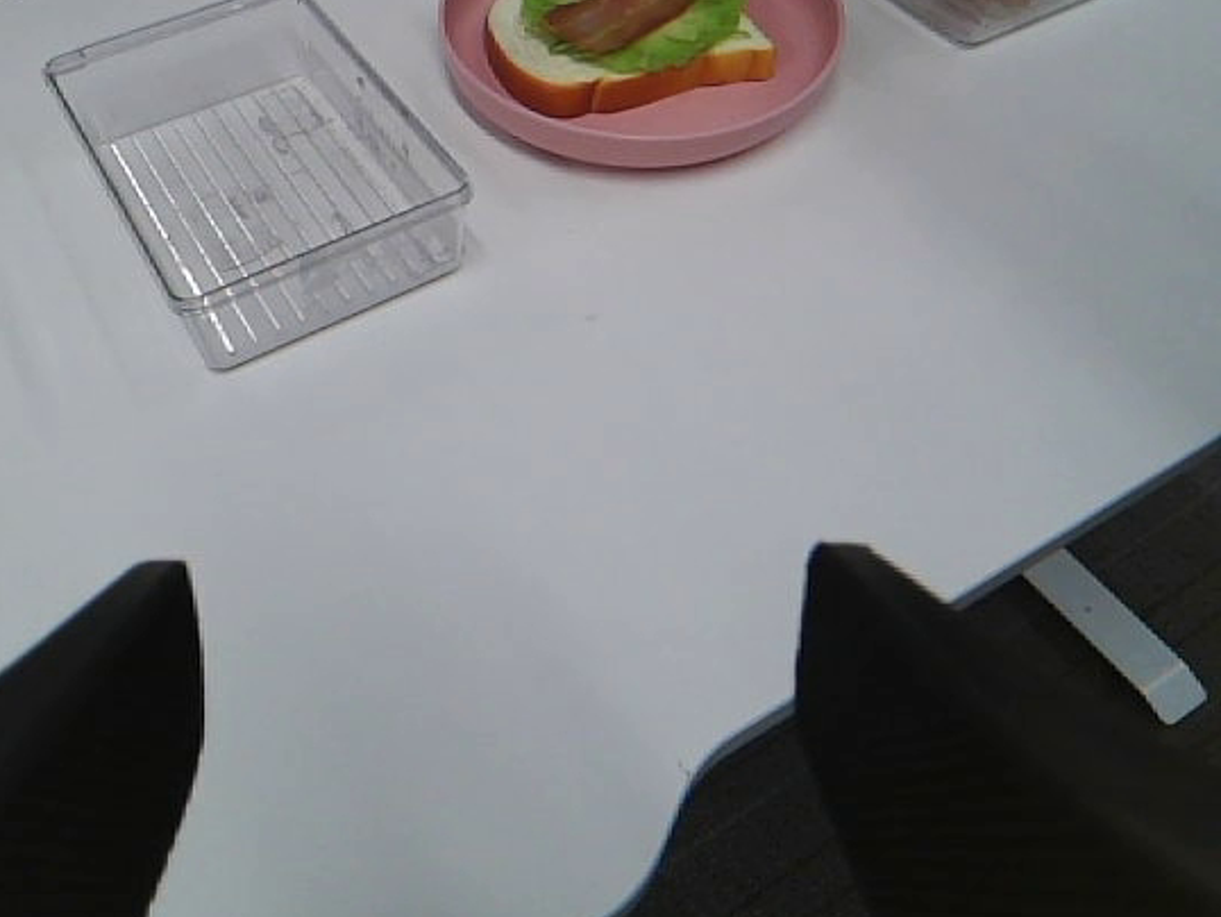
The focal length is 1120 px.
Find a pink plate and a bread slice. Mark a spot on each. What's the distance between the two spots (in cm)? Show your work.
Pink plate: pixel (709, 123), depth ≈ 56.3 cm
Bread slice: pixel (557, 85), depth ≈ 55.7 cm
Gap in the image plane ≈ 7.9 cm
Depth gap = 56.3 - 55.7 = 0.6 cm
Straight-line distance = √(gap in the image plane² + depth gap²) = √(7.9² + 0.6²) = 7.9 cm
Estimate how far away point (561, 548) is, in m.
0.410
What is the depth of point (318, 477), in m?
0.433
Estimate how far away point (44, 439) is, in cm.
44.9
